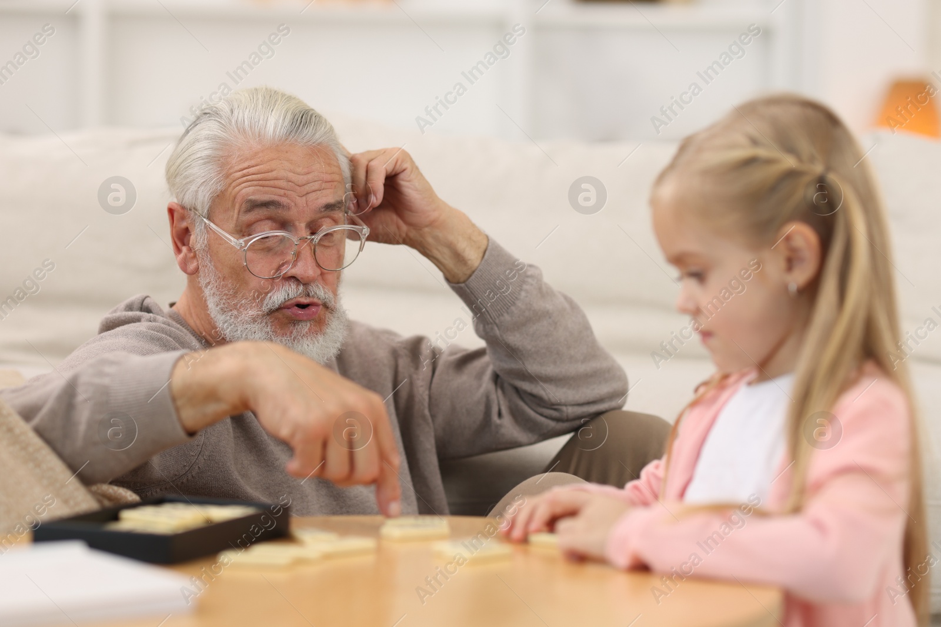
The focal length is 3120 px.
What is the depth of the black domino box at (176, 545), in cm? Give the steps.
Opposite edges: (32, 530), (289, 530)
Actual size ≈ 18.8 cm
Size in the image = 289 - 32 = 257 px
Depth = focal length × actual size / size in the image = 3120 × 18.8 / 257 = 228.2 cm
